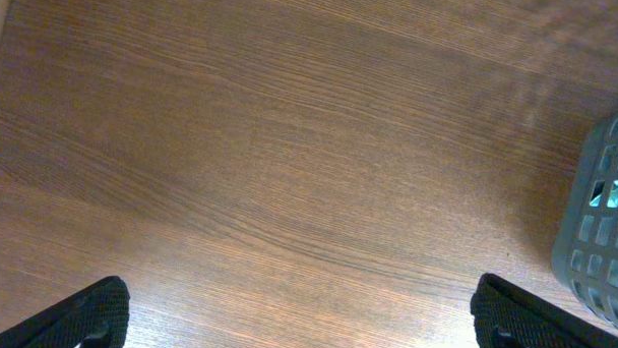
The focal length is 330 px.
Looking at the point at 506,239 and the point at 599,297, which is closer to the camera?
the point at 599,297

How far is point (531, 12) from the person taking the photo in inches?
14.41

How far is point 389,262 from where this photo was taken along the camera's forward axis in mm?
365

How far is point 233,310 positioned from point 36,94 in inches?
13.19

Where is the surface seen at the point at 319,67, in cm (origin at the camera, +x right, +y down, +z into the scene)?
(1.2, -11.9, 37.2)

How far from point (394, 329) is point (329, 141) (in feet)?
0.726

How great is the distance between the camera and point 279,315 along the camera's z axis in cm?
36.7

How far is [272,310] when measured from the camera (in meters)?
0.368

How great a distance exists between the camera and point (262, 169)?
1.218 ft

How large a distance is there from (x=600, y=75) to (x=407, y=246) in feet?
0.946

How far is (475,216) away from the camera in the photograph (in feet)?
1.192

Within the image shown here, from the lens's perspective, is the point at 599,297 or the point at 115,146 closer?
the point at 599,297

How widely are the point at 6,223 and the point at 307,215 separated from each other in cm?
34.5

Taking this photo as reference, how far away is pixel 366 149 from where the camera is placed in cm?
36.8

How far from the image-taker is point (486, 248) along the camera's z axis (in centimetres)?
36.2

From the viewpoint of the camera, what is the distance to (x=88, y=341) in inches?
2.66

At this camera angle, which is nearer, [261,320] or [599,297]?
[599,297]

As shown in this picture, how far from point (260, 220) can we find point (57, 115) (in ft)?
0.862

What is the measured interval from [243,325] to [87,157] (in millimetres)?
260

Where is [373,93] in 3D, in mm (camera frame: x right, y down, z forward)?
(72, -90, 370)

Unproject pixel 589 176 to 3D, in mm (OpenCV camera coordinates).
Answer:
(290, 3, 334)
